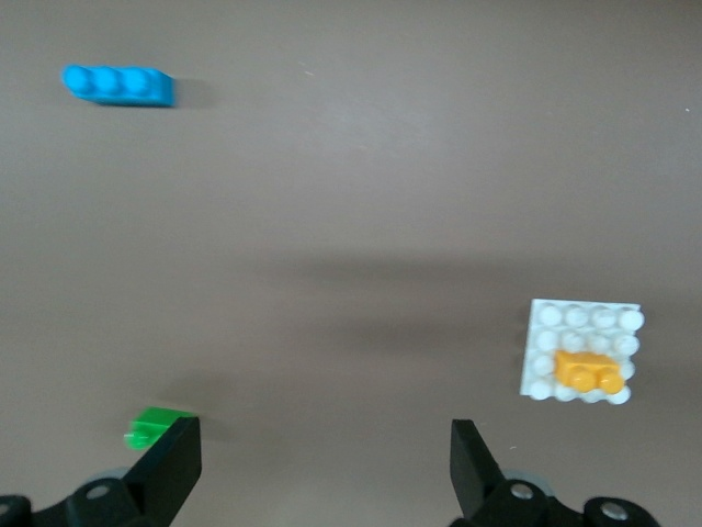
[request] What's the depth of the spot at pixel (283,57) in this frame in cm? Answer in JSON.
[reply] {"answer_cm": 47.8}
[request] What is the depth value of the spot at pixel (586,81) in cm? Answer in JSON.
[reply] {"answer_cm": 46.9}
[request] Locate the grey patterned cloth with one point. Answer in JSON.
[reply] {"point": null}
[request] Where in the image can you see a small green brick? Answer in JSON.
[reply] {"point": [153, 425]}
